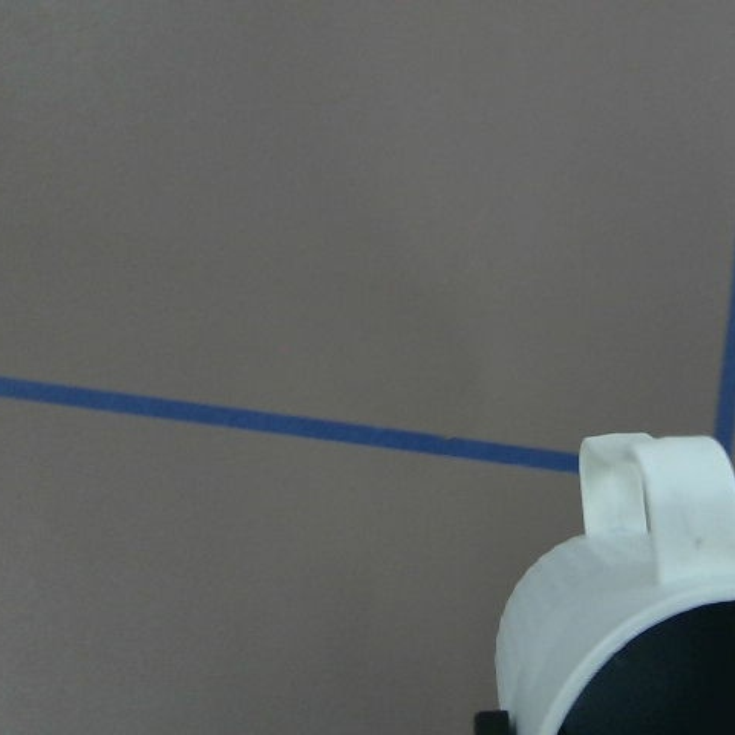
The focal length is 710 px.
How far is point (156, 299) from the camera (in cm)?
33.8
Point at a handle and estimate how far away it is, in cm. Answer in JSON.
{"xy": [668, 489], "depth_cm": 14.2}
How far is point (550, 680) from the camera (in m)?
0.139
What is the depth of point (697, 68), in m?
0.327
